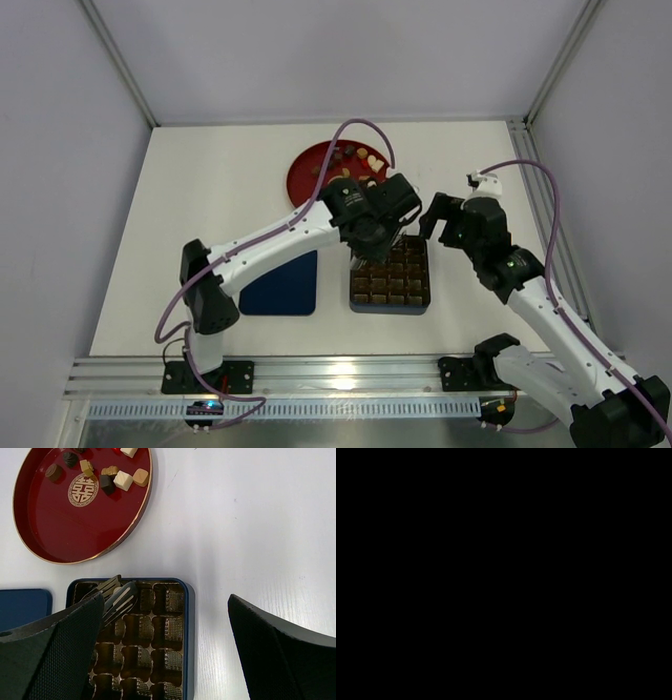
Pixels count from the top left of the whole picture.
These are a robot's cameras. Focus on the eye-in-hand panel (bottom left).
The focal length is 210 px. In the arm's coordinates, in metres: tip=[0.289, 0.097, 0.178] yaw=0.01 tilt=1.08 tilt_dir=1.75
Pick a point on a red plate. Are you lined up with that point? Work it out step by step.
Red plate: at (48, 526)
Where the gripper would land if lowered vertically: (201, 605)
Error right in the image ≈ -0.297 m
Error up in the image ≈ 0.154 m
Image right, in the arm's axes = (cos(yaw), sin(yaw)) = (cos(0.01), sin(0.01)) = (1.000, 0.010)
Image up, in the arm's axes = (-sin(yaw), cos(yaw)) = (-0.010, 1.000)
Move = error right * image right + error up * image up = -0.297 * (1.000, 0.010) + 0.154 * (-0.010, 1.000) = (-0.299, 0.151) m
Goal = tip + move = (0.289, 0.097) + (-0.299, 0.151) = (-0.010, 0.248) m
Distance to move = sqrt((-0.299)^2 + 0.151^2) = 0.335 m
Lined up (within 0.02 m)? 0.335 >= 0.02, so no
